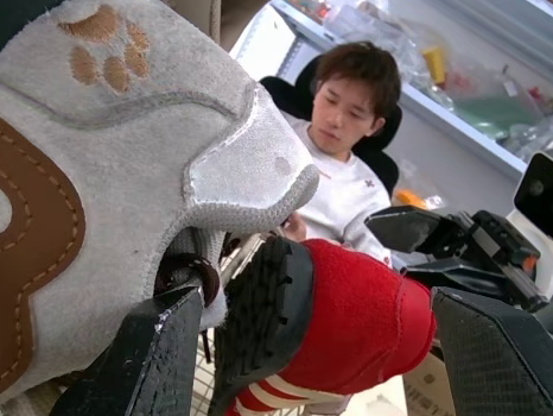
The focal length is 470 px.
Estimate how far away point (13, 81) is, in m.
0.086
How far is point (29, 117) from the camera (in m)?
0.087
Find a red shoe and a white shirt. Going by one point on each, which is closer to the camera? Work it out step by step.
Red shoe: at (323, 325), depth ≈ 15.4 cm
White shirt: at (351, 193), depth ≈ 120.2 cm
Comparison: 15.4 < 120.2
Closer: red shoe
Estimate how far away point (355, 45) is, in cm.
116.3
